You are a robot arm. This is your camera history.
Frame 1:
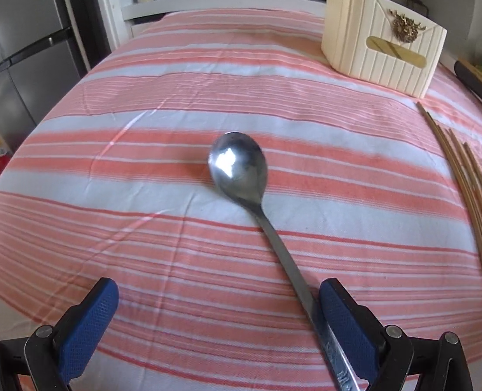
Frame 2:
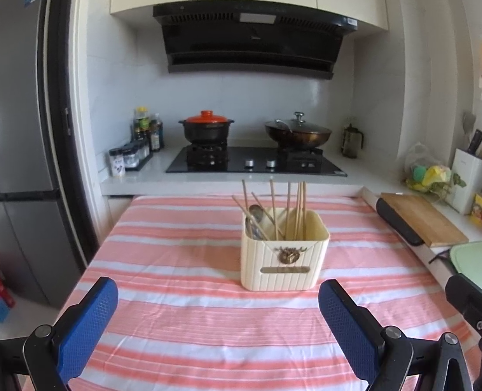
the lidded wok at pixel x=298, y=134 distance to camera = 37.8 inches
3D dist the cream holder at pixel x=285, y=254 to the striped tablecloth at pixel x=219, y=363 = 8.5 inches
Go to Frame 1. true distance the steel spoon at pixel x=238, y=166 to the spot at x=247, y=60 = 8.0 inches
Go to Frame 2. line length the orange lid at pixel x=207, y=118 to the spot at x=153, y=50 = 23.4 inches
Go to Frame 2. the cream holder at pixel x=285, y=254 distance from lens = 16.3 inches
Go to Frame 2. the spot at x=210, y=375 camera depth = 11.1 inches
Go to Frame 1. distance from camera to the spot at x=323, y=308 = 3.9 inches
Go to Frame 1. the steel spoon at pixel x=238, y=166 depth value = 5.2 inches
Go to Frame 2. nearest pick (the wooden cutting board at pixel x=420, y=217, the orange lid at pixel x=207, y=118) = the wooden cutting board
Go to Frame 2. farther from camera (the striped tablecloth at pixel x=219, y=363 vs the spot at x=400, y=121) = the spot at x=400, y=121
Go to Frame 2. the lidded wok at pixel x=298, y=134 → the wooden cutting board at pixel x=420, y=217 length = 22.9 inches
